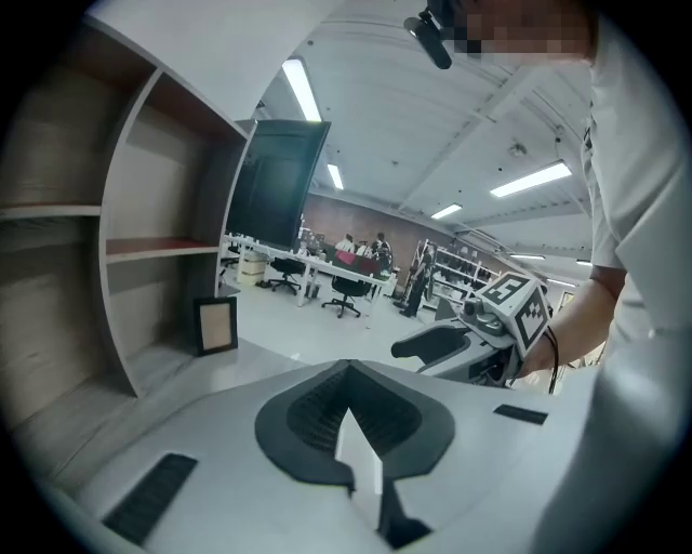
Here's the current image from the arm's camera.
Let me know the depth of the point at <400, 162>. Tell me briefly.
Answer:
I'd say 8.4 ft.
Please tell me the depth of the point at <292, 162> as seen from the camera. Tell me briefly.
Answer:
That's 2.3 ft.
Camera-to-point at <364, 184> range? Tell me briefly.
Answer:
Approximately 13.0 ft.
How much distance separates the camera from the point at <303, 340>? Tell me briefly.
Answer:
The depth is 5.8 ft.
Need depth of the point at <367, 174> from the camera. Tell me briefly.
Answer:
I'd estimate 11.2 ft.
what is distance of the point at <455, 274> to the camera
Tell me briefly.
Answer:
I'd say 13.7 ft.
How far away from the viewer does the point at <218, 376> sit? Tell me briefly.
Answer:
That's 1.0 ft.
